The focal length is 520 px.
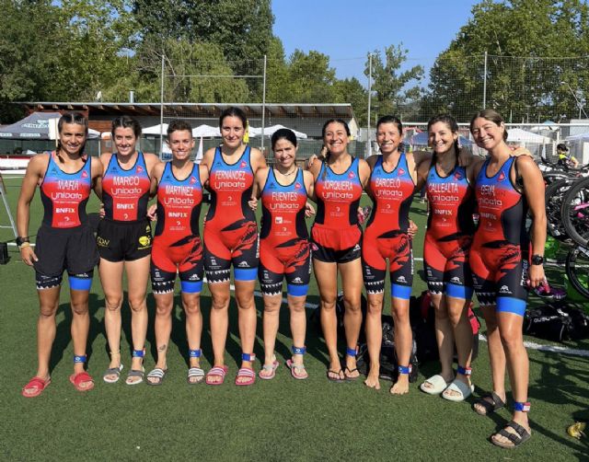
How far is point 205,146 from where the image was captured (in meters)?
26.7

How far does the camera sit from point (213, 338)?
4.18 metres

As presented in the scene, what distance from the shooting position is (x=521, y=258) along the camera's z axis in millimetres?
3406

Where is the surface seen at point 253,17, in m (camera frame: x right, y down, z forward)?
(-4.05, -21.18, 51.78)

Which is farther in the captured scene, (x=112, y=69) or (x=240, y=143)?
(x=112, y=69)

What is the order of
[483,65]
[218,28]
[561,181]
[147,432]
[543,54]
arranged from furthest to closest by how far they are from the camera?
[218,28], [543,54], [483,65], [561,181], [147,432]

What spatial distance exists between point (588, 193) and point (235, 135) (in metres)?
5.14

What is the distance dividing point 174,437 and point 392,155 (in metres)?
2.49

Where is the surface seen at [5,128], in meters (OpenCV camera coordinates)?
(-16.80, -5.96, 30.38)

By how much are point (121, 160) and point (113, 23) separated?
149ft

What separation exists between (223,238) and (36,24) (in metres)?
40.9

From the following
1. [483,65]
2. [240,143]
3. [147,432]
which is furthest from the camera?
[483,65]

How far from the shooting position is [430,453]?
10.2 feet

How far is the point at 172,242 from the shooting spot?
3965 millimetres

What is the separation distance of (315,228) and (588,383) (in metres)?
2.42

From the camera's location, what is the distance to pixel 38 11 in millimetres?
38750

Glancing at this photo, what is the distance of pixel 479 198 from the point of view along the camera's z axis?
3.53 meters

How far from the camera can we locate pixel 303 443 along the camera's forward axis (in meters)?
3.20

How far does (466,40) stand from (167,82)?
113ft

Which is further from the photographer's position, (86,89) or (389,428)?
(86,89)

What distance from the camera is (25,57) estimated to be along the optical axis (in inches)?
1454

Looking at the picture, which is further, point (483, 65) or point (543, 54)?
point (543, 54)

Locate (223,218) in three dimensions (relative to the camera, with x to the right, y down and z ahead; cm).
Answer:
(-55, -10, 403)
